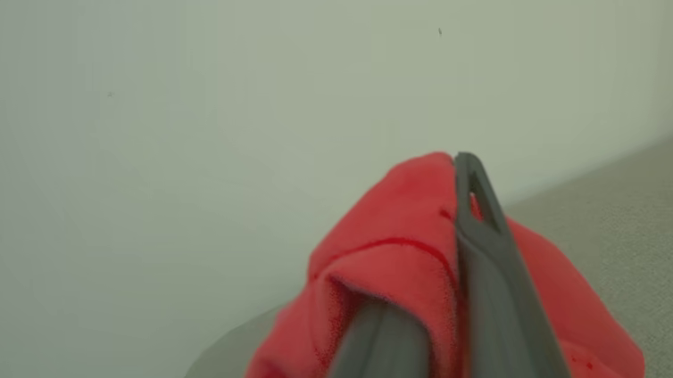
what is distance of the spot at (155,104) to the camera I'd say 396 mm.
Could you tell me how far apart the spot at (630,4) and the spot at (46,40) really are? About 565 mm, straight-line.
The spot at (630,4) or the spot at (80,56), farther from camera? Looks like the spot at (630,4).
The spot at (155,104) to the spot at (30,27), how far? I get 97 mm.
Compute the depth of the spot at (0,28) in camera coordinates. The spot at (0,28) sits about 354 mm away.
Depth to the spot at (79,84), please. It's about 380 mm away.
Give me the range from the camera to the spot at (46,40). I'd say 362 mm.
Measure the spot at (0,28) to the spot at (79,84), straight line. Straight line: 61 mm.
